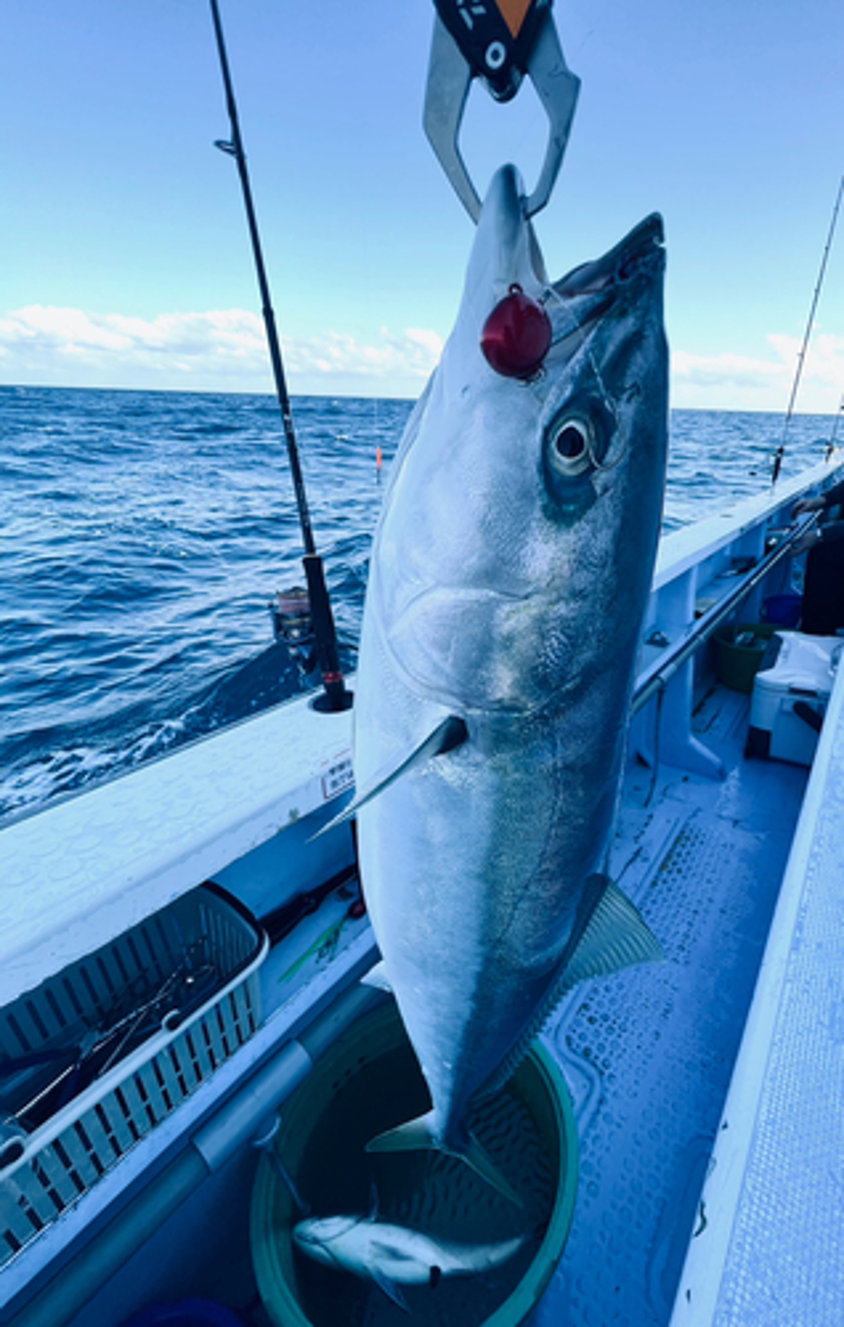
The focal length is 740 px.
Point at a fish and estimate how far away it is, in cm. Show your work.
Location: (513, 662)
Edges: (457, 1155), (513, 168)
Size in the image = √((513 - 457)² + (1155 - 168)²) = 989 px
Real size ≈ 67.9 cm
Depth = focal length × real size / size in the image = 740 × 67.9 / 989 = 50.8 cm
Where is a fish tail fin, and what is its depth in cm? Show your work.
Location: (433, 1142)
Edges: (391, 1129), (521, 1200)
Size in the image = √((521 - 391)² + (1200 - 1129)²) = 148 px
Real size ≈ 14.0 cm
Depth = focal length × real size / size in the image = 740 × 14.0 / 148 = 70.0 cm
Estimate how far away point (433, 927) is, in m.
0.575
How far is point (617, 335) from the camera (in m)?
0.469
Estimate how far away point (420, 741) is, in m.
0.515
